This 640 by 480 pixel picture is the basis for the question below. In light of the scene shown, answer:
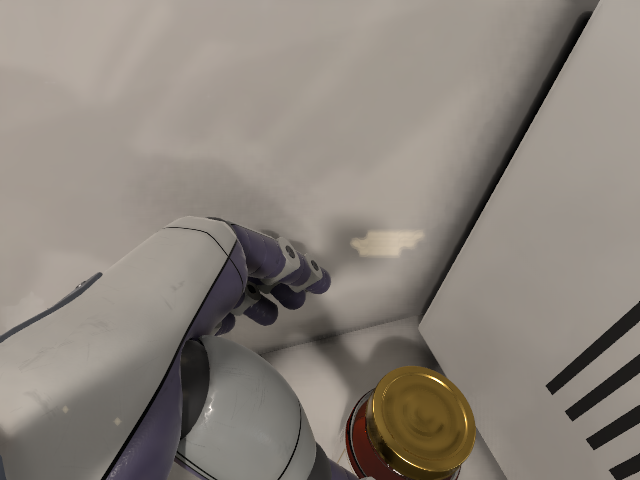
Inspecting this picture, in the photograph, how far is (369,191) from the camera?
260 mm

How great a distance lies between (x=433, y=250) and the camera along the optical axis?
33.5 cm

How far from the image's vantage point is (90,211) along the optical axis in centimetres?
20.1

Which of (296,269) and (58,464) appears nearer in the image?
(58,464)

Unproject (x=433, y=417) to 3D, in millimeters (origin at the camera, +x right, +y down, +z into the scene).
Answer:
(61, 96, 229)

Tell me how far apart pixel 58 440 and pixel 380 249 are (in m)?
0.26

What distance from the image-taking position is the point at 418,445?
0.715 feet

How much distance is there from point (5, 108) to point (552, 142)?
9.76 inches

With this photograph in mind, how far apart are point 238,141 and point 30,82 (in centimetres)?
8.3

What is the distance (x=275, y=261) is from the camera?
0.17 m

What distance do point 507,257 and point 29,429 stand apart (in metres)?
0.26

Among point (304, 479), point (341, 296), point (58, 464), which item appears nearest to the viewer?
point (58, 464)

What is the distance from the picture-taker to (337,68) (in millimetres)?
194

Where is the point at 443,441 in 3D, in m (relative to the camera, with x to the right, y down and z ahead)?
(0.064, 0.105, 0.221)

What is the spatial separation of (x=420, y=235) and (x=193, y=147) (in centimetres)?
18.1

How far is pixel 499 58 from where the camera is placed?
0.731ft

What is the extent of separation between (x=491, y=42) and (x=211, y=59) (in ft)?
0.46

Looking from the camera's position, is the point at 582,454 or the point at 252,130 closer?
the point at 252,130

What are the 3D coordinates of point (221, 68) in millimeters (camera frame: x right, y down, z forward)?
(-41, -71, 175)

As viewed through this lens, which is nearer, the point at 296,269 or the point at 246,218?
the point at 296,269

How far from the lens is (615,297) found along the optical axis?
20.4cm

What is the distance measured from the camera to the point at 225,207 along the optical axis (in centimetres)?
22.8

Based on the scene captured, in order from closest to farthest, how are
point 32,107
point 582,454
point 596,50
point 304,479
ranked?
1. point 304,479
2. point 32,107
3. point 596,50
4. point 582,454
